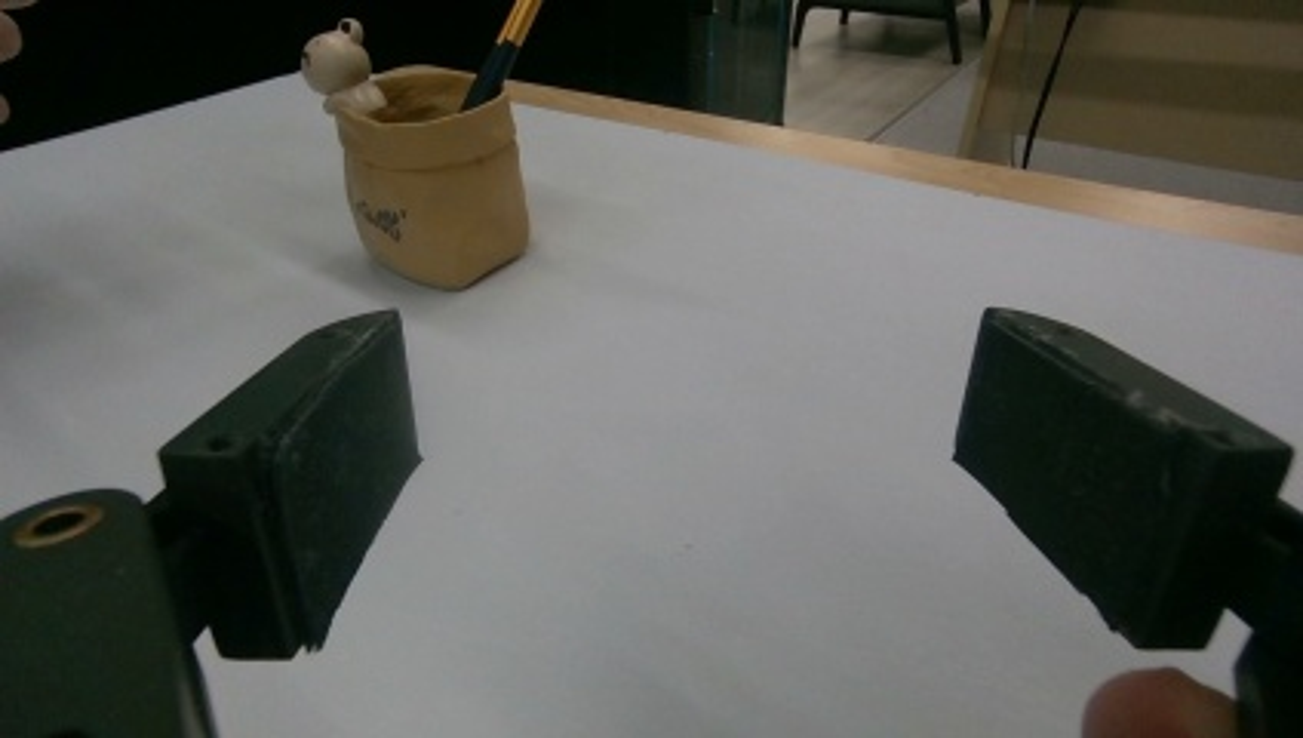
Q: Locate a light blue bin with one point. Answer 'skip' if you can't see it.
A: skip
